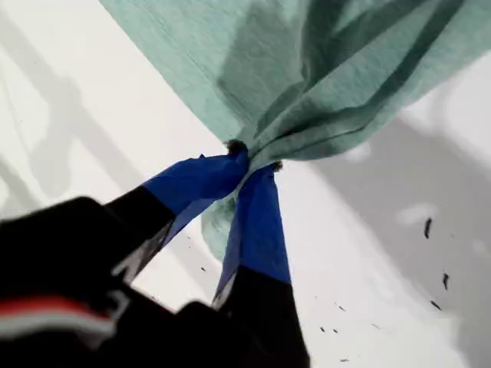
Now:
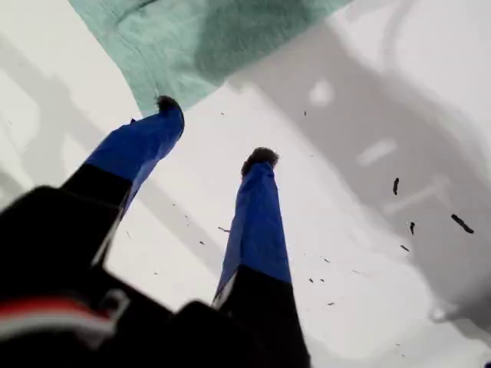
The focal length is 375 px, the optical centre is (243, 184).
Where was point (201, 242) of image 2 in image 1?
[202, 268]
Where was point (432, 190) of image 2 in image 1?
[475, 242]
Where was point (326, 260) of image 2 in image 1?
[341, 307]
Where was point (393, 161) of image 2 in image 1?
[429, 202]
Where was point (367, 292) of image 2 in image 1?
[386, 350]
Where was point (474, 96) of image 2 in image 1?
out of view
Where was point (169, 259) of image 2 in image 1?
[168, 282]
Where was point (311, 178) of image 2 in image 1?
[330, 211]
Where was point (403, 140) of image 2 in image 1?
[445, 179]
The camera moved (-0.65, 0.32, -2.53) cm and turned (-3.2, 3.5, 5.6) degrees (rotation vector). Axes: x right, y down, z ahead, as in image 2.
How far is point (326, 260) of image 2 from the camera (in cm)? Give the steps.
Match in image 1: (341, 307)
Lens distortion: small
With the camera's turn undone = (341, 307) rotated by (3.2, -3.5, -5.6) degrees = (326, 274)
Disparity in y = 274 - 260 = 14 px
Pixels from centre = 274 - 184 = 90 px
Depth = (focal length * move down - pixels from centre * move ahead) / disparity = (375 * 0.32 - 90 * (-2.53)) / 14 = (120 - (-227.7)) / 14 = 347.7 / 14 = 24.8 cm
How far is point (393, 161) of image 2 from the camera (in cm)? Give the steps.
Match in image 1: (429, 202)
Lens distortion: small
With the camera's turn undone = (429, 202) rotated by (3.2, -3.5, -5.6) degrees = (401, 164)
Disparity in x = 401 - 393 = 8 px, too small to triangulate
Depth by eye ~ 19.2 cm
